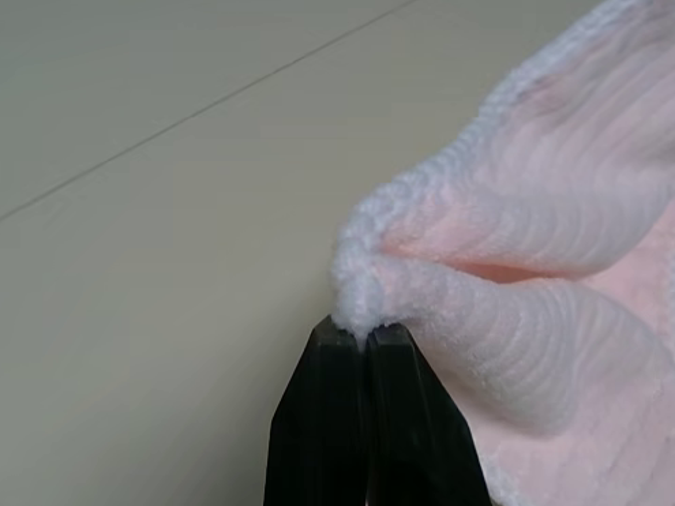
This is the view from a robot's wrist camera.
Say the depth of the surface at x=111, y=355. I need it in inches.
Around 10.5 inches.

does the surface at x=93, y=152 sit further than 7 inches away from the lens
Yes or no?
Yes.

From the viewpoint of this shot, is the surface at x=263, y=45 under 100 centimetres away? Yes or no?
Yes.

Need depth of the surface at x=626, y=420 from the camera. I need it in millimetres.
218 millimetres.

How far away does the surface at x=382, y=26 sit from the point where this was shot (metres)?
Somewhere near 0.470 metres.

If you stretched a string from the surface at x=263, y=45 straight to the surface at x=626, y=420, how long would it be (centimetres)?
About 37.9 centimetres apart.

